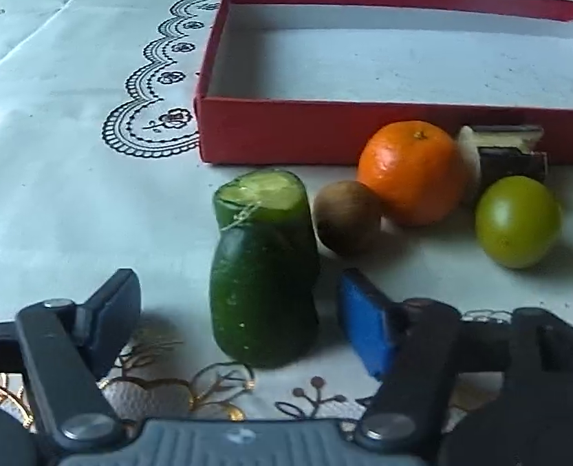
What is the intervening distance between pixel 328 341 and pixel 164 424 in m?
0.098

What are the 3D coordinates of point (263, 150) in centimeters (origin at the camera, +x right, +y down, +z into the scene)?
(-1.0, -3.6, 22.4)

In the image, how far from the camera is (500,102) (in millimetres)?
282

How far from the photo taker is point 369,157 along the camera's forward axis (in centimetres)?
19.4

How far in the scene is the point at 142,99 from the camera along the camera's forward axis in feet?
0.920

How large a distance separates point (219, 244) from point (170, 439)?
86mm

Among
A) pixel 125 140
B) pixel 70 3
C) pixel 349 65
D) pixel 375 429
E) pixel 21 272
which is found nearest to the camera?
pixel 375 429

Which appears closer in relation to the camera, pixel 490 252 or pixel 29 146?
pixel 490 252

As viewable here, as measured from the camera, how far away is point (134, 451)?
6.0 cm

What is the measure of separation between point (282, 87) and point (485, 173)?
0.458 ft

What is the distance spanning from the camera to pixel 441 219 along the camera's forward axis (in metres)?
0.203

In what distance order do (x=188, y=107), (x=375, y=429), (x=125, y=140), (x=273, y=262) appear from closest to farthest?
(x=375, y=429) → (x=273, y=262) → (x=125, y=140) → (x=188, y=107)

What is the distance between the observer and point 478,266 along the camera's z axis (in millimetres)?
183

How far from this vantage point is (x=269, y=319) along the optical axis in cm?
14.0

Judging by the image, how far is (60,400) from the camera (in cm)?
6.9

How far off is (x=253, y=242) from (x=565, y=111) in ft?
0.534

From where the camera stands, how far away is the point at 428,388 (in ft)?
0.247

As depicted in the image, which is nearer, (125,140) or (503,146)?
(503,146)

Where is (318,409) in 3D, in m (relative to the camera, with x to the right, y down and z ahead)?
(0.010, 0.050, 0.139)

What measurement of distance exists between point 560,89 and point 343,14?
6.61 inches

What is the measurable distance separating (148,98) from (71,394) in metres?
0.238

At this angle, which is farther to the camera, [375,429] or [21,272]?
[21,272]

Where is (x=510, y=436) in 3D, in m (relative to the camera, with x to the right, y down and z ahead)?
(0.030, 0.028, 0.060)
